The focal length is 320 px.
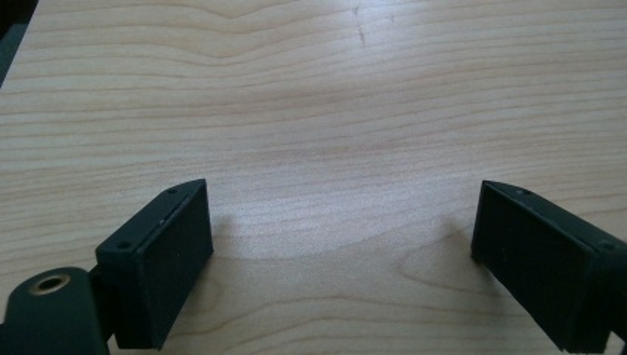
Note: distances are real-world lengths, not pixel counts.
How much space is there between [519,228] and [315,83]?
0.292ft

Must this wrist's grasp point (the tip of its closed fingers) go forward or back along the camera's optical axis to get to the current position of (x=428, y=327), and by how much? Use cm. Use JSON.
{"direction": "back", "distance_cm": 2.2}

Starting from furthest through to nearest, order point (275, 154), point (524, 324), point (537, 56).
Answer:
point (537, 56) → point (275, 154) → point (524, 324)

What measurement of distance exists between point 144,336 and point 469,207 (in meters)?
0.099

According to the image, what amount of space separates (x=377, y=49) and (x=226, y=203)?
3.58 inches

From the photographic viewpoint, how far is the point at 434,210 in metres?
0.107

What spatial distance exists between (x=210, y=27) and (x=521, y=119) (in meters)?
0.136

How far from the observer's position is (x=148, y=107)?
126 millimetres

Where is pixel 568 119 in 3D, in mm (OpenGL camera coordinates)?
(99, 23, -123)

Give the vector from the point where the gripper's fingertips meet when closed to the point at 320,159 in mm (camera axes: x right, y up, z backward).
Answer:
(-7, 14, -2)

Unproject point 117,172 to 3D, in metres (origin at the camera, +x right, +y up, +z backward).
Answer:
(-0.070, 0.002, -0.113)

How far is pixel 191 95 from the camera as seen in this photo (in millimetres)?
128

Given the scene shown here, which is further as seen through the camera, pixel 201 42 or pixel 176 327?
pixel 201 42

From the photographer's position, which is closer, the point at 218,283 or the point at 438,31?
the point at 218,283

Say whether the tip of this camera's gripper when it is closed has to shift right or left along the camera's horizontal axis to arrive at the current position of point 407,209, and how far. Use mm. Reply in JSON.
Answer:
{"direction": "right", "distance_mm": 22}

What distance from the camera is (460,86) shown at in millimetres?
130

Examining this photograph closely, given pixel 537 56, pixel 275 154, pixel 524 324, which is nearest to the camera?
pixel 524 324

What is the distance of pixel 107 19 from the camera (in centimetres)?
14.7

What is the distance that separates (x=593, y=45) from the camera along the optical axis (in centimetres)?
14.0

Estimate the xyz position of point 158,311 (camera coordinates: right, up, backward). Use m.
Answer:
(-0.032, -0.027, -0.065)

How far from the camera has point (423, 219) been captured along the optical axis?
0.106 metres

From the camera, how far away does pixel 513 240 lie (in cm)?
7.5

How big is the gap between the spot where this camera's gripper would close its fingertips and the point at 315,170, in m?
0.013

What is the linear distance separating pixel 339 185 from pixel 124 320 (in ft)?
0.235

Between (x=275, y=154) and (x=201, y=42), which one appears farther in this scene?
(x=201, y=42)

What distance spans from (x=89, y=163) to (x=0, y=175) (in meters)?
0.030

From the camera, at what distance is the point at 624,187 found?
0.364ft
